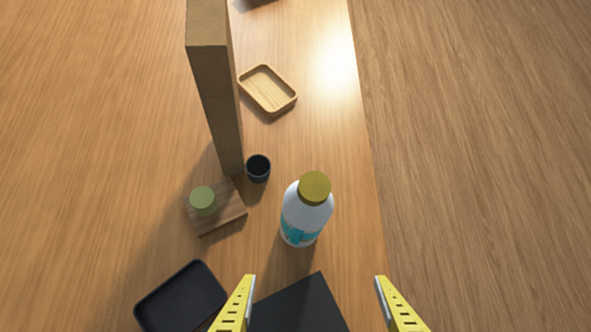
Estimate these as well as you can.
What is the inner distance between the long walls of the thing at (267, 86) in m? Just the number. 0.057
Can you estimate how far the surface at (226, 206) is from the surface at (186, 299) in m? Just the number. 0.115
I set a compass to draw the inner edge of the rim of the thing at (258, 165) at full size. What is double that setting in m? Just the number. 0.032
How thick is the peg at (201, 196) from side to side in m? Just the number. 0.028
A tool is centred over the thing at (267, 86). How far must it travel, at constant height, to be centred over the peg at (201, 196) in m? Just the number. 0.215
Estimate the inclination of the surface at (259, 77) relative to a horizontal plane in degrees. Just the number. 0
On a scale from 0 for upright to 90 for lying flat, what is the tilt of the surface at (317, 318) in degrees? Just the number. 90
